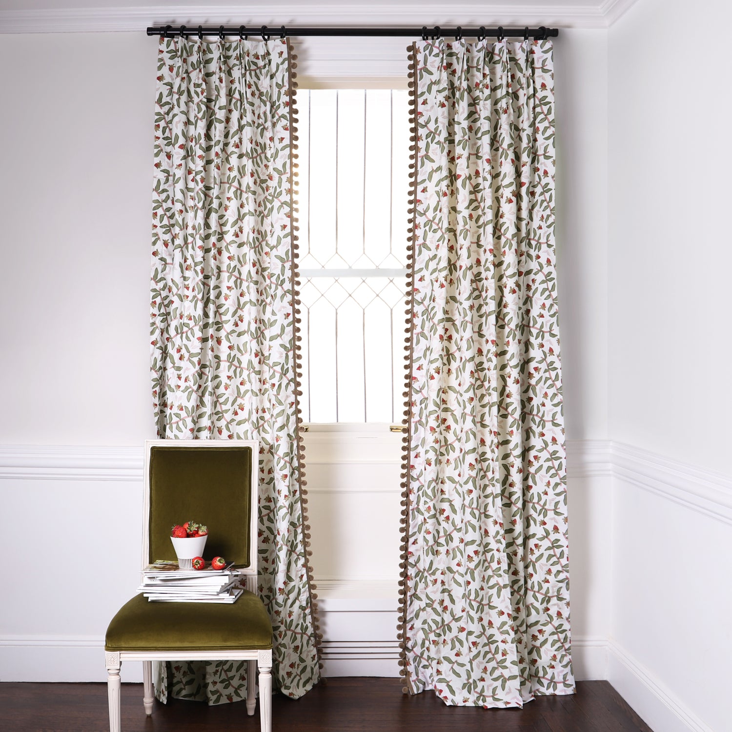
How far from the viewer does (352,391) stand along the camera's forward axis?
111 inches

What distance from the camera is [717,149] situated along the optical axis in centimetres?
184

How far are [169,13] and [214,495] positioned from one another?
1.89 meters

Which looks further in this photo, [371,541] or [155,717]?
[371,541]

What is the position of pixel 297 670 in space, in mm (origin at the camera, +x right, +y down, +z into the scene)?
(-265, 1176, 2436)

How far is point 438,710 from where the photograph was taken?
234 centimetres

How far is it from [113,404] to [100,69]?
53.5 inches

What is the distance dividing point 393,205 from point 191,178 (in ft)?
2.89

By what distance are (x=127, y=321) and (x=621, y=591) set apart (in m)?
2.24

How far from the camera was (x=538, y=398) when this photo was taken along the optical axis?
2.45m

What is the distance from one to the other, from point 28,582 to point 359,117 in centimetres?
240

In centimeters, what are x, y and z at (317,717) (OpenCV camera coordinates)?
(-17, 127, 227)

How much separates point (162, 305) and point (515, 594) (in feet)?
5.80

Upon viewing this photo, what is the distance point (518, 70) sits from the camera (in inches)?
96.4

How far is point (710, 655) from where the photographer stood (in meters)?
1.88

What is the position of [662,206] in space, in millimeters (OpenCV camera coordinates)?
(1016, -546, 2162)

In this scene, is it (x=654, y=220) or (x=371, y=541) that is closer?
(x=654, y=220)

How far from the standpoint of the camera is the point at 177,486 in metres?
2.28

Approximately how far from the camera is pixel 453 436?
7.97 ft

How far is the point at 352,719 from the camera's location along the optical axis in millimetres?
2256
